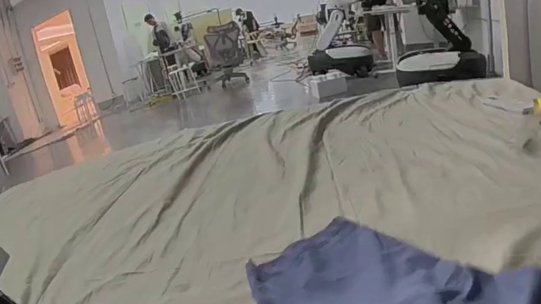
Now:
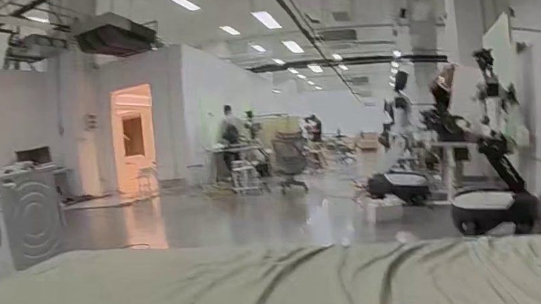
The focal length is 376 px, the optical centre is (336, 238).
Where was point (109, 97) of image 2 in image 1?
[30, 35]
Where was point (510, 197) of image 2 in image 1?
[455, 56]
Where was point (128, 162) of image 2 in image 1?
[63, 95]
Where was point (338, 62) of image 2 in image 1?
out of view
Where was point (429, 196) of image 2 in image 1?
[374, 67]
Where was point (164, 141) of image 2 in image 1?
[95, 64]
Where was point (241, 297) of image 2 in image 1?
[166, 178]
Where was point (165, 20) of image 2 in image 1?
out of view
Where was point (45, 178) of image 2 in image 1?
out of view
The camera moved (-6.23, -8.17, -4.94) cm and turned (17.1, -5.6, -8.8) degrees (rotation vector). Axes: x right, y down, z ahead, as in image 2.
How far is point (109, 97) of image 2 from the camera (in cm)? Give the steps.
Same point in image 1: (30, 35)
Lens distortion: too large to triangulate
Estimated depth ~ 681.4 cm
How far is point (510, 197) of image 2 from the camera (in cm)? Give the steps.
Same point in image 1: (455, 56)
Lens distortion: too large to triangulate
Estimated depth ~ 279.1 cm
